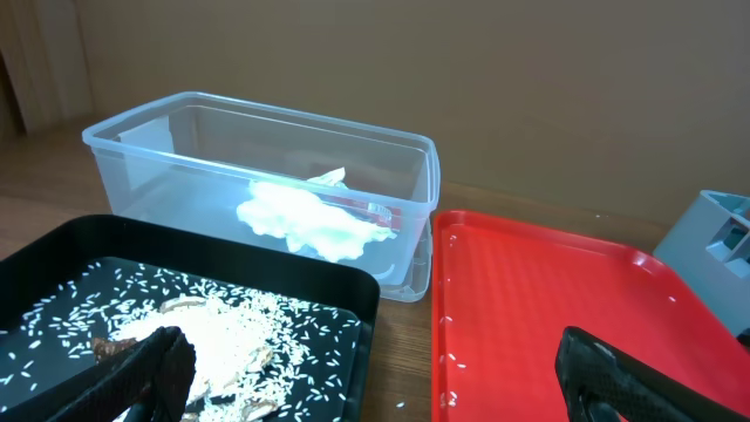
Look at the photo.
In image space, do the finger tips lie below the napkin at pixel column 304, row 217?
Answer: yes
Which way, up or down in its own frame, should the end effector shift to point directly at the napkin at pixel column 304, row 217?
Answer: down
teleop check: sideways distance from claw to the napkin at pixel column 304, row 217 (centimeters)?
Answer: 6.2 cm to the left
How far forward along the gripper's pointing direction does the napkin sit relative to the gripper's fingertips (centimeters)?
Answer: about 22.6 cm
